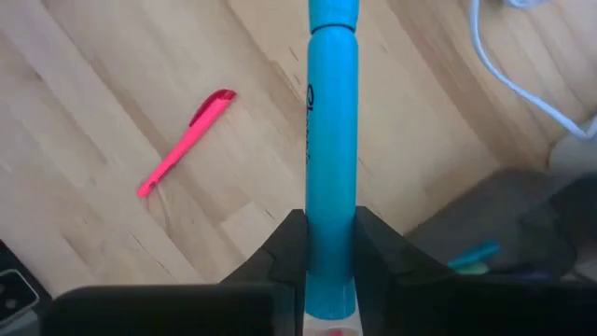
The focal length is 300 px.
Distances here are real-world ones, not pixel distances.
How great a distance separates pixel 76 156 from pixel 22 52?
0.11 metres

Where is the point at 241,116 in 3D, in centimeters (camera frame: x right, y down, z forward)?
(-5.1, -5.1, 28.4)

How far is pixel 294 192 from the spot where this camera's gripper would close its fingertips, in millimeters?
184

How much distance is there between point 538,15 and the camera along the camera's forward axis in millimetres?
259

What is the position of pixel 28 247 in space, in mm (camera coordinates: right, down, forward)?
(-281, 81, 315)

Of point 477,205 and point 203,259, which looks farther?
point 203,259

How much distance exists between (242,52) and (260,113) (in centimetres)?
5.7

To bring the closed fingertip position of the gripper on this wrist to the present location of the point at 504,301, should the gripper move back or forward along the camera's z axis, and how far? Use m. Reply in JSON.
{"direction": "back", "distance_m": 0.074}

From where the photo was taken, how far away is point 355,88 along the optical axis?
0.10 meters

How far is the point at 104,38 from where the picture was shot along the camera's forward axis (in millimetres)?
280

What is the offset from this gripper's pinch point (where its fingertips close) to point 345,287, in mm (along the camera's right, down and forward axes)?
(5, 18, -14)

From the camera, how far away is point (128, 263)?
1.024 ft

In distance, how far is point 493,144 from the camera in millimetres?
277

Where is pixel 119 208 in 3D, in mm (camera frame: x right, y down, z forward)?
(-178, 39, 304)

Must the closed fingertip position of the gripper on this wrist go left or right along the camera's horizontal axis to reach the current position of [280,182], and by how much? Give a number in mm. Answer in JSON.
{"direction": "left", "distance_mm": 25}

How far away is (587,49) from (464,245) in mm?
214

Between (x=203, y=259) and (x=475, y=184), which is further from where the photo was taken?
(x=203, y=259)

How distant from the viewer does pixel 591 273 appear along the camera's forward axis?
270 millimetres

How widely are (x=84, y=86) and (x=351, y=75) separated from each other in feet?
0.98

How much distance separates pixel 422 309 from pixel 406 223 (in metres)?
0.26

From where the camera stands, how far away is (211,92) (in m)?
0.28

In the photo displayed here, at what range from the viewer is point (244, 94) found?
28.1cm

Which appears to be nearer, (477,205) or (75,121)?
(477,205)

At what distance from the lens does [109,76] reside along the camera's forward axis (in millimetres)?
285

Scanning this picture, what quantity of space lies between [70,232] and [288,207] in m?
0.23
